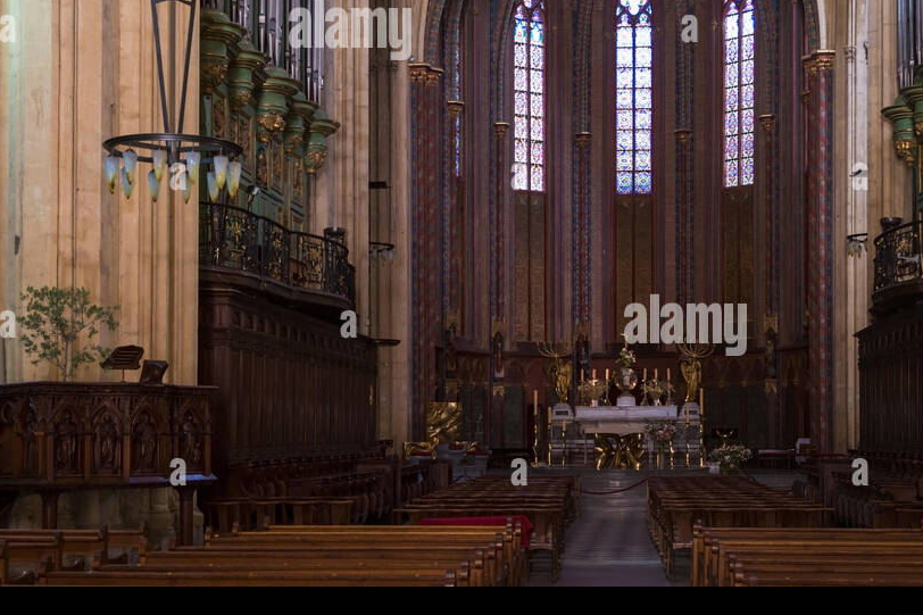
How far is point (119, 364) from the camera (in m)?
15.039
